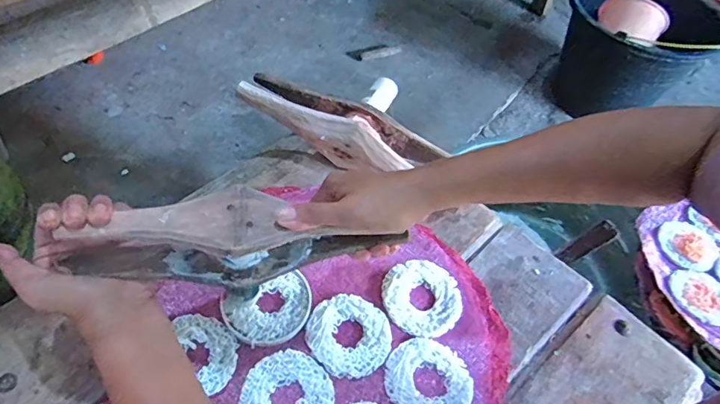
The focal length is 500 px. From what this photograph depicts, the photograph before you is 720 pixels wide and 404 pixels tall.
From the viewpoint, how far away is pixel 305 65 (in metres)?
1.234

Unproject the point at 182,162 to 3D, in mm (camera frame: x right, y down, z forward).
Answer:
(-367, -82, 1019)

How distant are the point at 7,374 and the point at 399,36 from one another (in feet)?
3.848

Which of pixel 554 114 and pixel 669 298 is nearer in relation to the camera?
pixel 669 298

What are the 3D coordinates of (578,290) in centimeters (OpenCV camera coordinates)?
(24.3, 9.9, 56.4)

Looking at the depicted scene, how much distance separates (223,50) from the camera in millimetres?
1245

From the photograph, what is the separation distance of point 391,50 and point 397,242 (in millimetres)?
940

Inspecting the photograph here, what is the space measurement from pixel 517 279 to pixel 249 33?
1.045 metres

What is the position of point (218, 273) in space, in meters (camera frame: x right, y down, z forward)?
(-0.117, 0.059, 0.405)

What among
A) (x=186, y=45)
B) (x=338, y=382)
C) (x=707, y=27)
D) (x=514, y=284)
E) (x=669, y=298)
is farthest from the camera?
(x=186, y=45)

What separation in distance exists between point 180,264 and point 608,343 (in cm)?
43.4

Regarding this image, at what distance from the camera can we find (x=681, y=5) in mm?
1111

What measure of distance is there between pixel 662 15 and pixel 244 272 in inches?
41.45

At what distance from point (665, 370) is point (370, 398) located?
30.4cm

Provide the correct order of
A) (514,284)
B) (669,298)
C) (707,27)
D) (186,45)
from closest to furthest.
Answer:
(514,284)
(669,298)
(707,27)
(186,45)

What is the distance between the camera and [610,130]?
39.9 cm

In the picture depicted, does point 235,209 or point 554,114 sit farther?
point 554,114

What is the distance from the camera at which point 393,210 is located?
38.8 centimetres

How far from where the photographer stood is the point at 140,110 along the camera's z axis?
111.3cm

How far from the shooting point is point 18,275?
374 mm

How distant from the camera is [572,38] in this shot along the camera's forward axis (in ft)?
3.609

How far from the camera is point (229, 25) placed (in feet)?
4.369

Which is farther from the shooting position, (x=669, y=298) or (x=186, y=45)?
(x=186, y=45)
